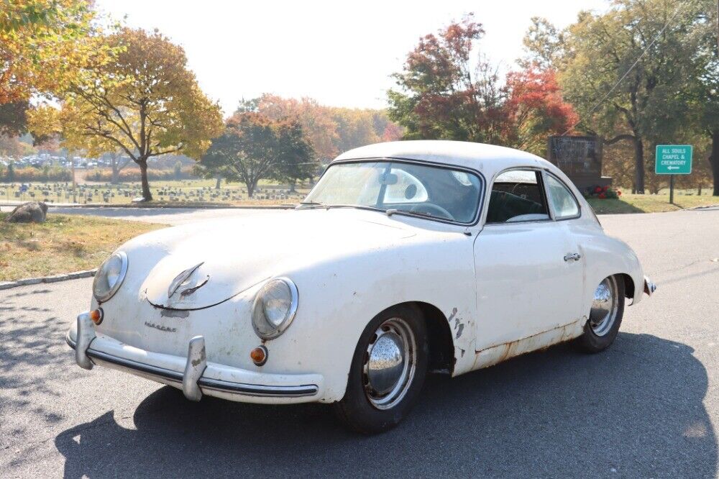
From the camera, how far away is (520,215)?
478 centimetres

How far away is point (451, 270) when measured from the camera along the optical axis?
3900mm

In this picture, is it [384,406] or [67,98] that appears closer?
[384,406]

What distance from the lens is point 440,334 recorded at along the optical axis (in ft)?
13.1

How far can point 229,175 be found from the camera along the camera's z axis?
57469 millimetres

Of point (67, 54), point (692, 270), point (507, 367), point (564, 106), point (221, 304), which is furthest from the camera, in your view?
point (564, 106)

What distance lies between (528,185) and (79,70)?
1379 centimetres

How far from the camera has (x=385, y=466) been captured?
332cm

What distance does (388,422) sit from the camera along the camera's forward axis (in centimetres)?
371

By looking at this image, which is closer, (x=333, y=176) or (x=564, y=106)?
(x=333, y=176)

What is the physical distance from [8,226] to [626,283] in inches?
503

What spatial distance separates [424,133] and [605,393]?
30718 millimetres

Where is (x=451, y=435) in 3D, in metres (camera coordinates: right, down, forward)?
(0.50, 1.07, 3.75)

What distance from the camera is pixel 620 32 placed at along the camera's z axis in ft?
131

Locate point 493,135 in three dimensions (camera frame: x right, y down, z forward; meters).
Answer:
(6.35, -4.92, 32.53)

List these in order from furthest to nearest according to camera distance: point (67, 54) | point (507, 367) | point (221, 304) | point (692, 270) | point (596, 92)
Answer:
point (596, 92), point (67, 54), point (692, 270), point (507, 367), point (221, 304)

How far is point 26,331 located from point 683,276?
26.3 feet

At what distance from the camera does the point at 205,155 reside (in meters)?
56.5

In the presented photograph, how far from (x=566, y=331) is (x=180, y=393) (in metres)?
2.66

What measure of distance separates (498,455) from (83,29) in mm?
12494

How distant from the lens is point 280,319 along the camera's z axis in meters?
3.24

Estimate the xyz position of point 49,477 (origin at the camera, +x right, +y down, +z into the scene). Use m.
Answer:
(-1.42, 1.09, 3.15)

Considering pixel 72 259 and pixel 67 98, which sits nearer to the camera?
pixel 72 259
